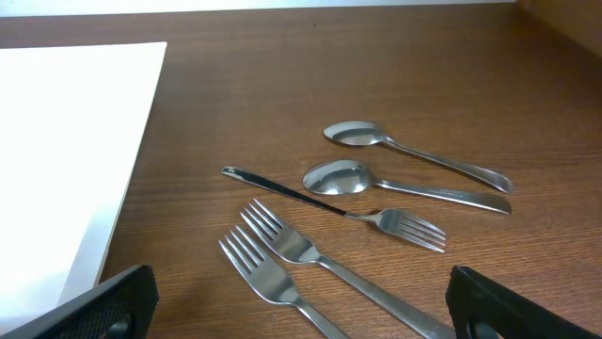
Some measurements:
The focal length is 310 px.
Which way do you shift the gripper sideways to widen the gap between it and the spoon located at (354, 133)?
1: right
2: left
2

Would the gripper be moving away from the fork located at (268, 279) if it traveled left?
1: No
2: Yes
1

Compared with the spoon located at (354, 133), is the fork located at (268, 279) closer to the camera or farther from it?
1: farther
2: closer
2

Should the fork located at (268, 279) go down or up in the frame in order to reach the spoon located at (354, 133)?
1: up
2: down
1

